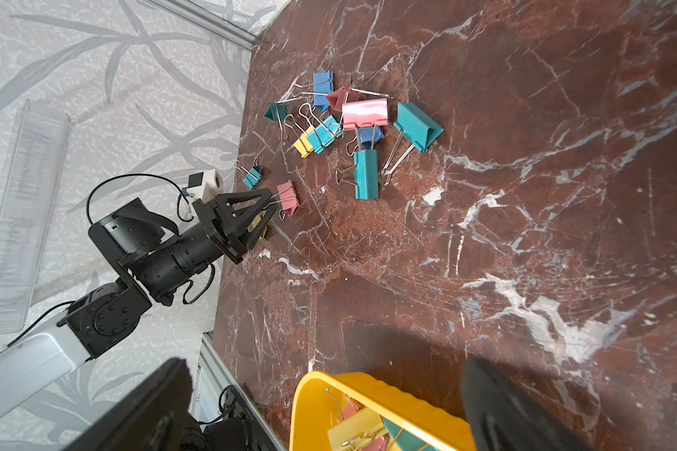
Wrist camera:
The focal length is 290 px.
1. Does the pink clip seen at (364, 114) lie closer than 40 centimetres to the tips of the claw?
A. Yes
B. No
A. Yes
